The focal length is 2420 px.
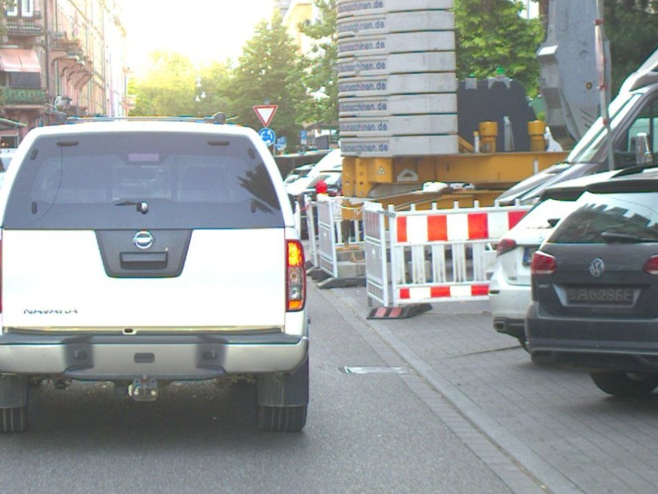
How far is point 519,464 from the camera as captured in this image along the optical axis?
1238cm

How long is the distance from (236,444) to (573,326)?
8.02 ft

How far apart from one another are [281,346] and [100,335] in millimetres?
938

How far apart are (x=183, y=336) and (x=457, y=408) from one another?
10.3ft

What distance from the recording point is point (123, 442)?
13.2 meters

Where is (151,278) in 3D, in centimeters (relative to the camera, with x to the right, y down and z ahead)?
(-92, 16, 1245)

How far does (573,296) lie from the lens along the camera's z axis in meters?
14.5

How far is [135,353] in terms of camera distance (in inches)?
491

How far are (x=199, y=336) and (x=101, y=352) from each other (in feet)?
1.71

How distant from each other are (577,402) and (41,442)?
3.71 meters

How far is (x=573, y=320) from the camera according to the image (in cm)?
1470

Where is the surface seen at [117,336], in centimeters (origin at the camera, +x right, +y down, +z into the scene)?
(-110, 46, 1250)

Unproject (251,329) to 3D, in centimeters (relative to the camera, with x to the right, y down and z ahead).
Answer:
(-40, 42, 1253)

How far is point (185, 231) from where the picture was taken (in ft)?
40.6

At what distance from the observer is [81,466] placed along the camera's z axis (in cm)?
1218

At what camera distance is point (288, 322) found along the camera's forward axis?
12.5 meters

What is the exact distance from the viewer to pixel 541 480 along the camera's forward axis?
11728mm

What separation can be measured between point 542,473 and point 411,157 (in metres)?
20.6
